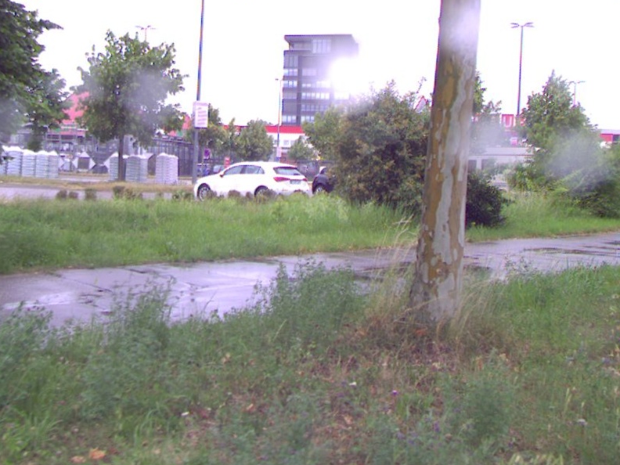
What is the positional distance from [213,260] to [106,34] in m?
27.4

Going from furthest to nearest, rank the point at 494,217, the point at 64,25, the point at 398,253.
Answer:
the point at 494,217 → the point at 64,25 → the point at 398,253

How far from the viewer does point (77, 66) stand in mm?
34486

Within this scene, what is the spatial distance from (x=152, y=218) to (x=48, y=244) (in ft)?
15.7

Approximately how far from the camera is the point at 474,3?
5449 mm

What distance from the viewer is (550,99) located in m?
39.3

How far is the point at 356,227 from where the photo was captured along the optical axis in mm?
16358

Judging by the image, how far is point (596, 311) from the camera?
25.4ft

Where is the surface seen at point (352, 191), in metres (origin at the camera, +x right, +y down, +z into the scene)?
(0.97, -0.97, 18.89)

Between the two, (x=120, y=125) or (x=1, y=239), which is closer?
(x=1, y=239)

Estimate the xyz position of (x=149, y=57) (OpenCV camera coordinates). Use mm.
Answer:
(-7594, -7946, 35648)

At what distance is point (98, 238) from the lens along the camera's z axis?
11.9 m

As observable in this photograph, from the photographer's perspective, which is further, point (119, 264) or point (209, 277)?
point (119, 264)

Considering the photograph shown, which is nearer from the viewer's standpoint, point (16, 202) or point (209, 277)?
point (209, 277)

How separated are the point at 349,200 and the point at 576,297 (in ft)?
33.1

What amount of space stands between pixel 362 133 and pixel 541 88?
2319 cm

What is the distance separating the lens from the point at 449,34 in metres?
5.47

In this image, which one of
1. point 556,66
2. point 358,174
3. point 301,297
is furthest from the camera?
point 556,66

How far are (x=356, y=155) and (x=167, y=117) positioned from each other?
65.0 feet

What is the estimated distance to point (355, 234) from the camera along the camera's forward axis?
15.4 meters

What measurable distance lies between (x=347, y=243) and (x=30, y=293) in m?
7.28

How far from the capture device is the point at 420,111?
63.7 ft

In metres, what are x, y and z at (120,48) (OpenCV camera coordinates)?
(-9.22, -8.58, 36.57)
